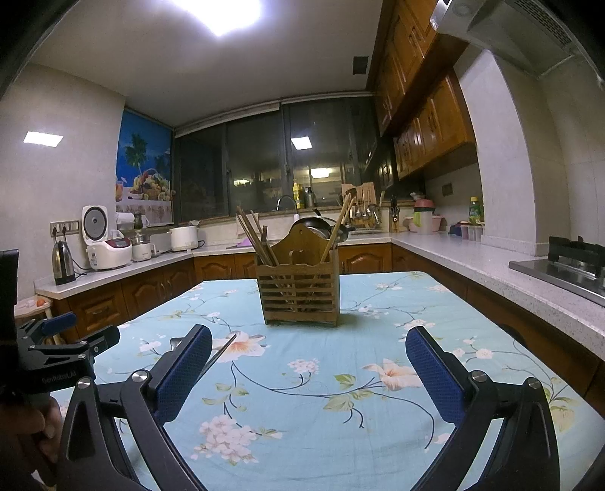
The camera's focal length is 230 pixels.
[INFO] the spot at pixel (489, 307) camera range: 0.4 m
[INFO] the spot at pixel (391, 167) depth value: 2.0 m
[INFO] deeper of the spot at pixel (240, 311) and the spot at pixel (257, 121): the spot at pixel (257, 121)
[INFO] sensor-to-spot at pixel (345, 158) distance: 2.1 m
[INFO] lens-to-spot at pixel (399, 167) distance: 1.9 m
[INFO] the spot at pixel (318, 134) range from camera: 2.0 m
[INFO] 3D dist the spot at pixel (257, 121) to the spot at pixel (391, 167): 1.4 m
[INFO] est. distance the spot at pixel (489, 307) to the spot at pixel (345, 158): 2.0 m
